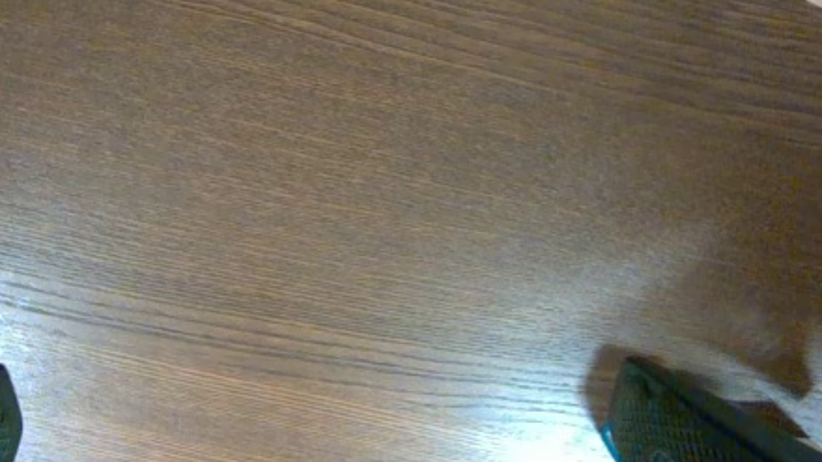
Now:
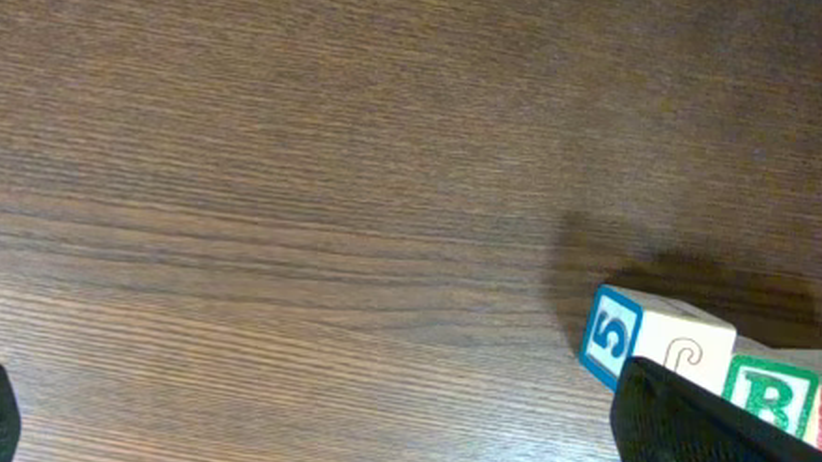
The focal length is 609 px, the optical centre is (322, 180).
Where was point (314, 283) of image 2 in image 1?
[400, 376]
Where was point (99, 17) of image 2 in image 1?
[258, 196]
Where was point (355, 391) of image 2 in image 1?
[423, 444]
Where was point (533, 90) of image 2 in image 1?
[568, 259]
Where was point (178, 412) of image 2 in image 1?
[302, 448]
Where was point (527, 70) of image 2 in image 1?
[566, 245]
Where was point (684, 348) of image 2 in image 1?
hidden
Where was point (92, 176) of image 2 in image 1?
[250, 301]
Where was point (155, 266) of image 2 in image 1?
[291, 359]
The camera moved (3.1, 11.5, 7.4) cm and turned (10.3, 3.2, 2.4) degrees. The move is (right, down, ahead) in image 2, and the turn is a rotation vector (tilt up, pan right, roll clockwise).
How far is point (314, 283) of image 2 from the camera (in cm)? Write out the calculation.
In image 1: (400, 376)
Lens distortion: small
Corrected for the turn = (400, 376) rotated by (-10.3, -3.2, -2.4) degrees = (381, 501)
Disparity in y = 501 − 283 = 218 px
Pixels from centre = 501 − 180 = 321 px
Depth = (focal length × move down − pixels from centre × move ahead) ÷ disparity = (609 × 11.5 − 321 × 7.4) ÷ 218 = (7003.5 − 2375.4) ÷ 218 = 4628.1 ÷ 218 = 21.2 cm
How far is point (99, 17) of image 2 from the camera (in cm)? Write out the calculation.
In image 1: (258, 196)
Lens distortion: small
Corrected for the turn = (258, 196) rotated by (-10.3, -3.2, -2.4) degrees = (225, 311)
Disparity in y = 311 − 17 = 294 px
Pixels from centre = 311 − 180 = 131 px
Depth = (focal length × move down − pixels from centre × move ahead) ÷ disparity = (609 × 11.5 − 131 × 7.4) ÷ 294 = (7003.5 − 969.4) ÷ 294 = 6034.1 ÷ 294 = 20.5 cm
